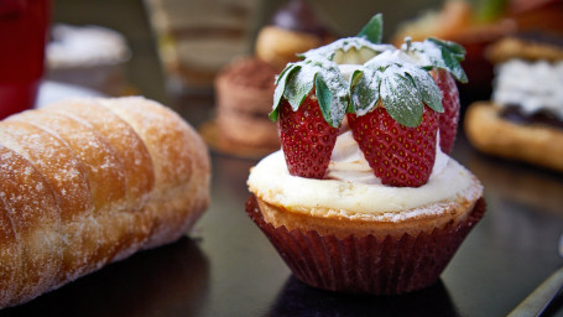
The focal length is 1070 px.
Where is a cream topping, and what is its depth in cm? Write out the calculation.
Location: (354, 191)
Edge pixels: (248, 183), (480, 191)
Size in pixels = sqrt((480 - 248)**2 + (191 - 183)**2) = 232 px
Actual size ~ 7.1 cm
Depth = focal length * actual size / size in pixels = 1070 * 7.1 / 232 = 32.7 cm
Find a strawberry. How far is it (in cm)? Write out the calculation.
Location: (396, 146)
Edge pixels: (348, 118), (432, 166)
Size in pixels = sqrt((432 - 348)**2 + (166 - 118)**2) = 97 px
Actual size ~ 2.9 cm
Depth = focal length * actual size / size in pixels = 1070 * 2.9 / 97 = 32.0 cm
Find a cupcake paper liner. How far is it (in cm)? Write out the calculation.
Location: (368, 256)
Edge pixels: (276, 249), (452, 256)
Size in pixels = sqrt((452 - 276)**2 + (256 - 249)**2) = 176 px
Actual size ~ 5.6 cm
Depth = focal length * actual size / size in pixels = 1070 * 5.6 / 176 = 34.0 cm
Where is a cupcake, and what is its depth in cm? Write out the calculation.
Location: (368, 166)
Edge pixels: (355, 292), (380, 17)
Size in pixels = sqrt((380 - 355)**2 + (292 - 17)**2) = 276 px
Actual size ~ 8.5 cm
Depth = focal length * actual size / size in pixels = 1070 * 8.5 / 276 = 33.0 cm
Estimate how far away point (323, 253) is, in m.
0.335
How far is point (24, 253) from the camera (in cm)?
31.6
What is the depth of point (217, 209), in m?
0.425
